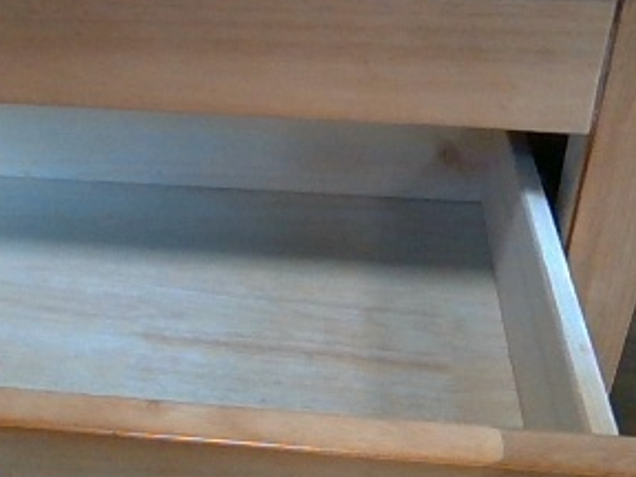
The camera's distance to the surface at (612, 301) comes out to 43 centimeters.
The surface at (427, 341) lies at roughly 43 centimeters from the camera.
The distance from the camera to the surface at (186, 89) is 37 centimeters.
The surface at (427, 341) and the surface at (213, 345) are 10 centimeters apart.
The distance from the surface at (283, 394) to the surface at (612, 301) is 16 centimeters.
